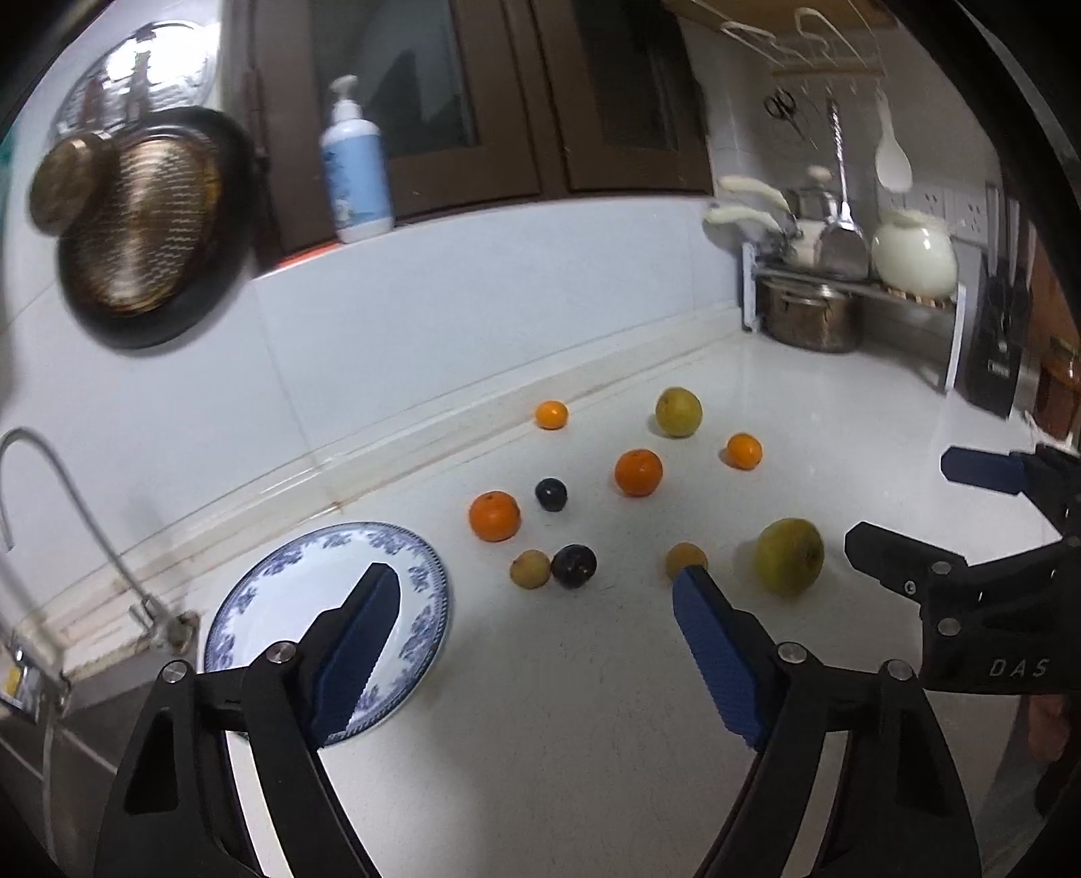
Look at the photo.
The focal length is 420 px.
1. After img = np.flipud(img), which side of the soap bottle at x=350, y=144 is the small orange fruit at x=640, y=471 on, right or left? Format: JSON
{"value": "right"}
2. Would the soap bottle at x=350, y=144 mostly fit inside a crop of the image's left half? Format: JSON
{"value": "yes"}
3. If the blue-rimmed plate at x=302, y=580 were knocked straight sideways toward the closer of the photo's left and right edges, which edge would it head for, right or left? Format: JSON
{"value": "left"}
